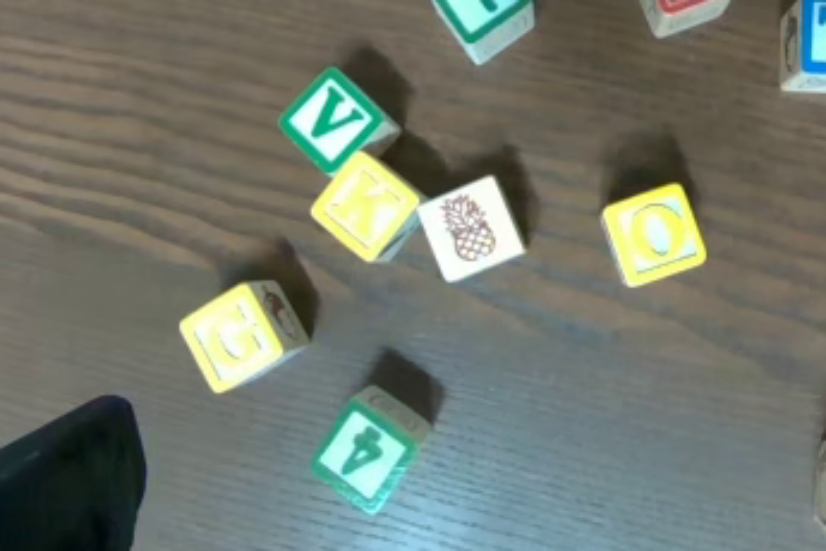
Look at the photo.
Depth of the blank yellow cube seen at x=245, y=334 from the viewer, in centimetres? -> 28.0 cm
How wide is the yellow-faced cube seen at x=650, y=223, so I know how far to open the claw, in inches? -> 1.2 in
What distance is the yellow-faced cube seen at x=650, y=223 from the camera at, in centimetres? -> 27.5 cm
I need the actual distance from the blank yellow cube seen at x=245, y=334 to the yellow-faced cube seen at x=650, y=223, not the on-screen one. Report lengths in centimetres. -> 15.0 cm
